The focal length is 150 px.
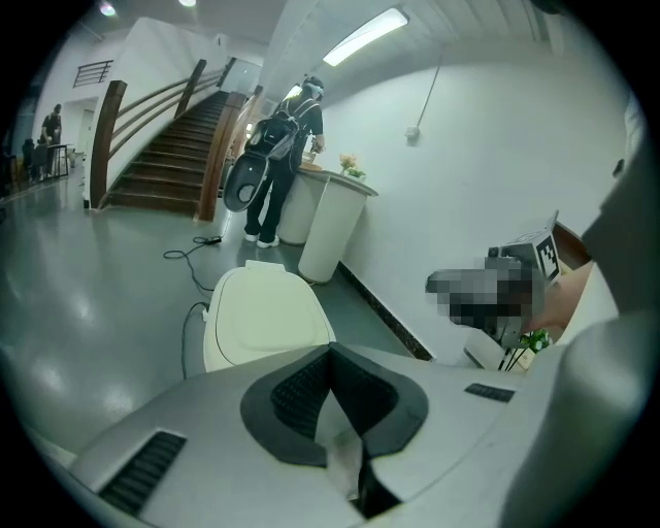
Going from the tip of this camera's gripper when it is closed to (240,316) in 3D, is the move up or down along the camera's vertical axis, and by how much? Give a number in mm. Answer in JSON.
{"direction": "down", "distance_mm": 34}

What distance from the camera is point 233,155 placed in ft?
8.436

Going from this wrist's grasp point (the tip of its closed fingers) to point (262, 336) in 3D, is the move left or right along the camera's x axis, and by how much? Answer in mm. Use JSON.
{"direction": "left", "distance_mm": 113}

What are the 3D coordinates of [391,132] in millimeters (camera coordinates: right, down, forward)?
(556, -1204, 1124)

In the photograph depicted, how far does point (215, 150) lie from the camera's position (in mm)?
1088

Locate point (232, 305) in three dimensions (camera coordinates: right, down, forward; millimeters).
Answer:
(-172, 74, 244)

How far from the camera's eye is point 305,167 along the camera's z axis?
1.260m

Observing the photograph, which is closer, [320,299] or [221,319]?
[221,319]

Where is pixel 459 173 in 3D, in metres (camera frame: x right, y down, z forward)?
(0.793, -0.556, 0.718)

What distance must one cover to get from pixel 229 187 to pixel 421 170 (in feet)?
4.728

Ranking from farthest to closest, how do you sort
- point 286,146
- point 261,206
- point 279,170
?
point 261,206 → point 279,170 → point 286,146

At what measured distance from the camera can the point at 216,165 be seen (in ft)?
3.861

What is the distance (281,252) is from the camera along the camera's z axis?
4.742 feet

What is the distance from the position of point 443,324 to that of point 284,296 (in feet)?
3.014

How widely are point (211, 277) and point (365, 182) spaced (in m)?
1.476

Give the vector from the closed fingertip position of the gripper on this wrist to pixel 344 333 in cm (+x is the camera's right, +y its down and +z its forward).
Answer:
(7.7, 35.7, 75.8)

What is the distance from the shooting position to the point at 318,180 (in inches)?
55.11

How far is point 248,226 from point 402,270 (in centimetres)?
138.7

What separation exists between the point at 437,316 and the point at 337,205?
3.068ft

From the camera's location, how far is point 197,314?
1.893 ft

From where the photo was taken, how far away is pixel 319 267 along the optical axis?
1.173 m

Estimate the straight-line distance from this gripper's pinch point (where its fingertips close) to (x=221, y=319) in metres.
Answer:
0.211

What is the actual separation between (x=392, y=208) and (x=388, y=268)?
1.528ft

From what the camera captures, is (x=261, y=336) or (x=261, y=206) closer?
(x=261, y=336)

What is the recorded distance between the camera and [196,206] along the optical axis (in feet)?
4.537

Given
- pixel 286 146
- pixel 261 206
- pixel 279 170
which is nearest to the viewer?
pixel 286 146

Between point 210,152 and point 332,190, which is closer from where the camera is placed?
point 332,190
